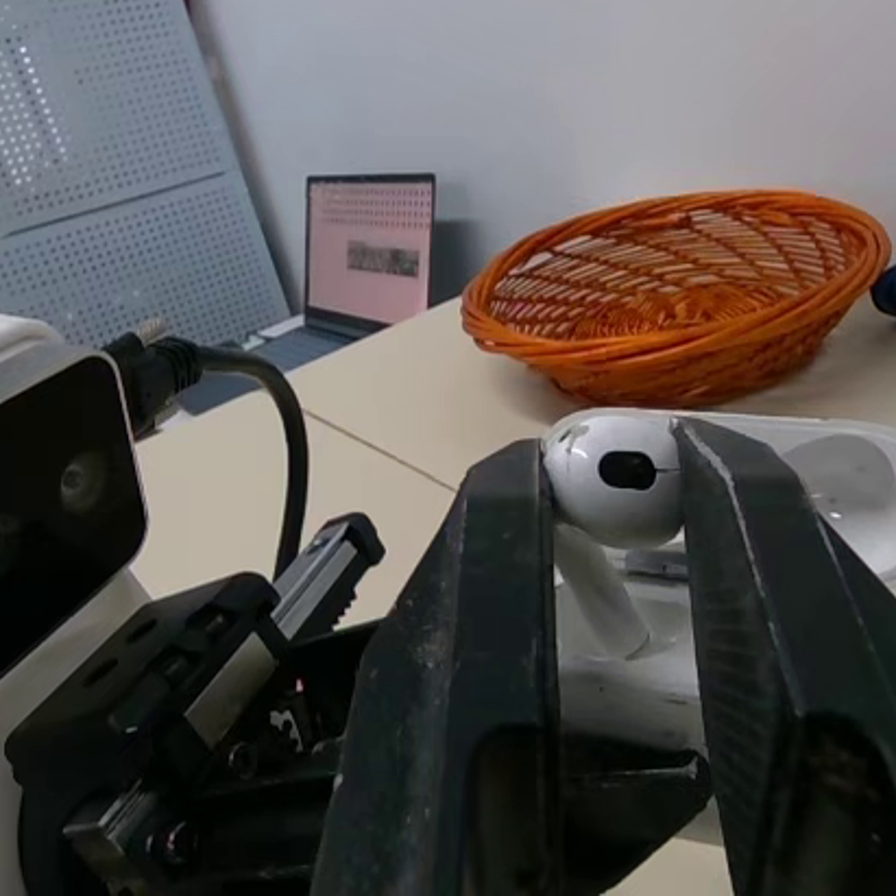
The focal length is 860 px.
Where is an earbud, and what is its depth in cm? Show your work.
Location: (611, 465)
Endpoints: (611, 415), (611, 546)
Size in the image = 546 − 415 = 131 px
Physical size ≈ 1.5 cm
Distance = focal length × physical size / size in the image = 860 × 1.5 / 131 = 9.8 cm
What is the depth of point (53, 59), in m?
1.186
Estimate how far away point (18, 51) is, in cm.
116.1
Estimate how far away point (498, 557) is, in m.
0.070
